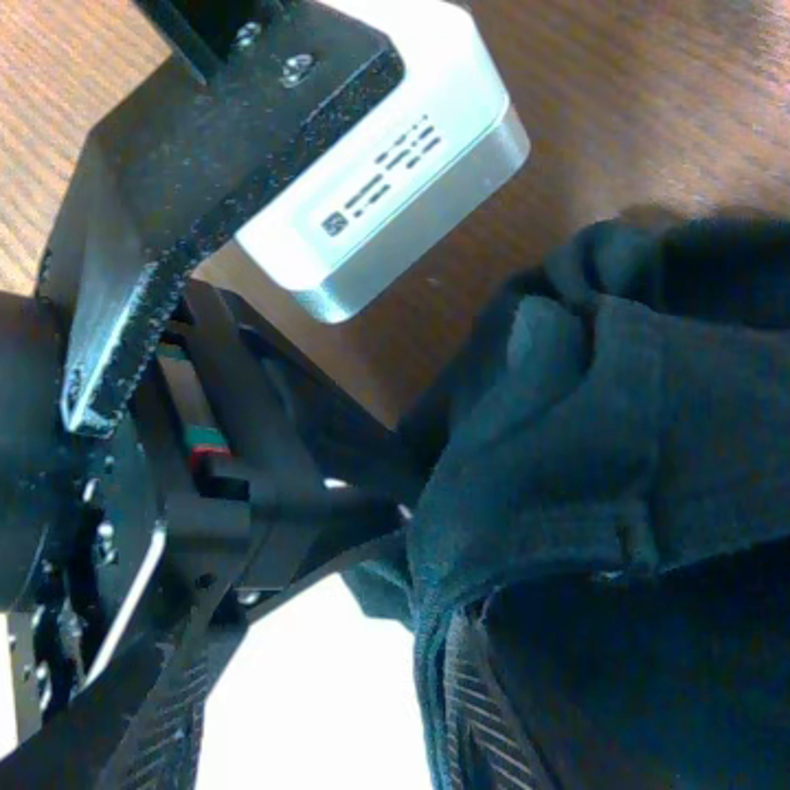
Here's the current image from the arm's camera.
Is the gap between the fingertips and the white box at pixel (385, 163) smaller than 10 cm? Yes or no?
Yes
